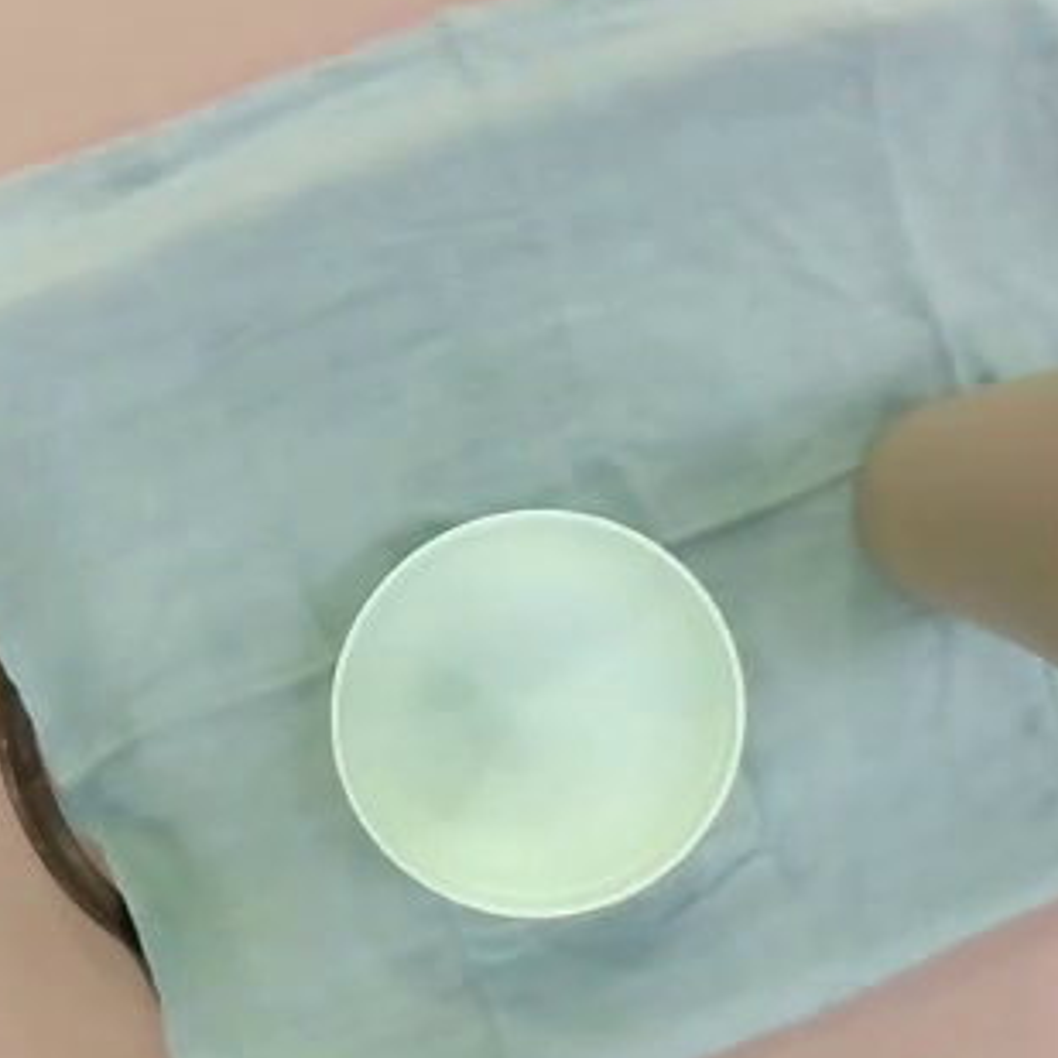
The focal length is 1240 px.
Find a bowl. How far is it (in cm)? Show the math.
Pixel: (535, 676)
Endpoints: (333, 713), (744, 713)
Span in pixels = 744 - 333 = 411 px
Physical span ≈ 11.6 cm
Depth = focal length × physical span / span in pixels = 1240 × 11.6 / 411 = 35.0 cm
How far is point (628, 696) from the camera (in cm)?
35.5
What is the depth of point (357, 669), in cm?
35.7
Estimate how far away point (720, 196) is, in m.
0.36
